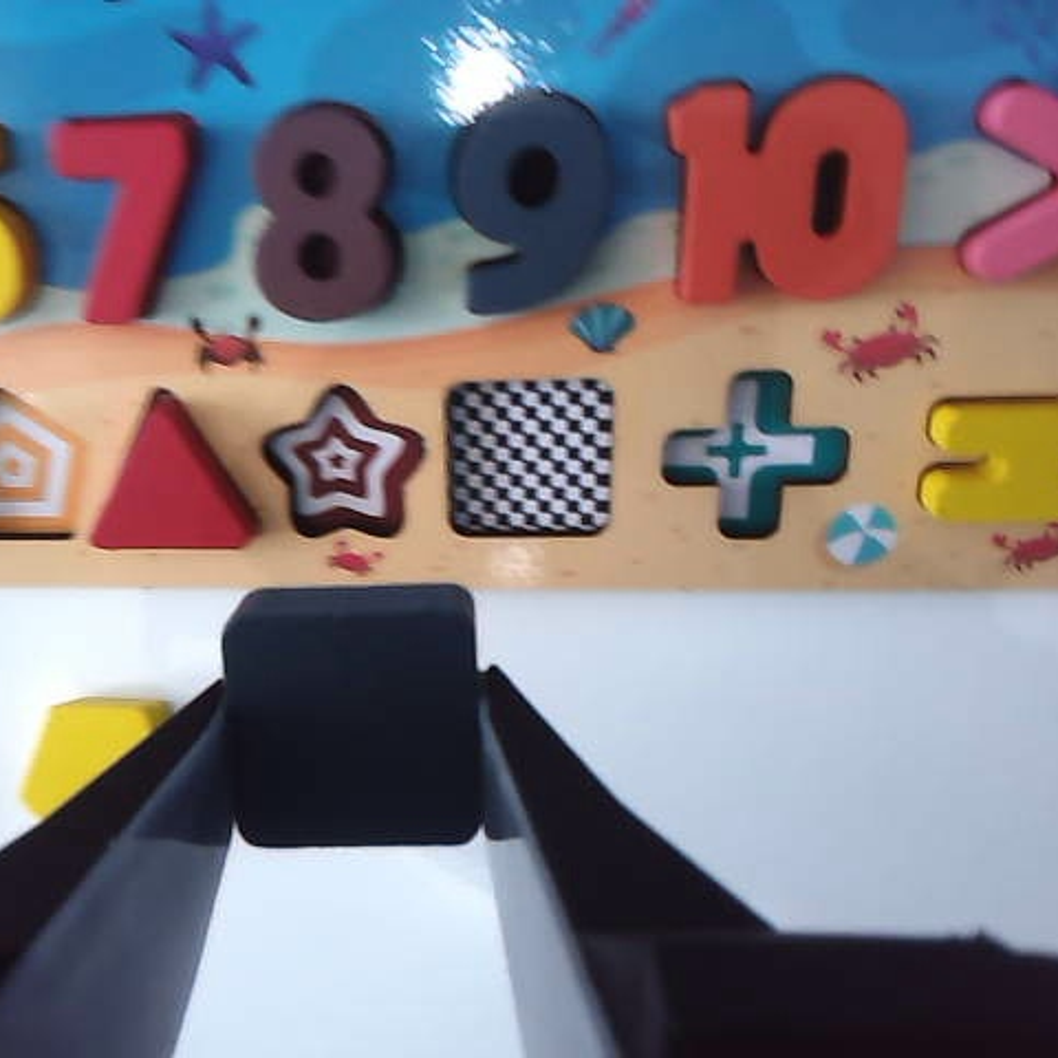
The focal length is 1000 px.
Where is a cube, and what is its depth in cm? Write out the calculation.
Location: (355, 713)
Edges: (349, 587), (357, 844)
Size in pixels = √((357 - 349)² + (844 - 587)²) = 257 px
True size ≈ 3.0 cm
Distance from the camera = focal length × true size / size in pixels = 1000 × 3.0 / 257 = 11.7 cm
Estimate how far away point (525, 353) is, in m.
0.211
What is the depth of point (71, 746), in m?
0.238
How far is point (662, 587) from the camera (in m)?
0.225
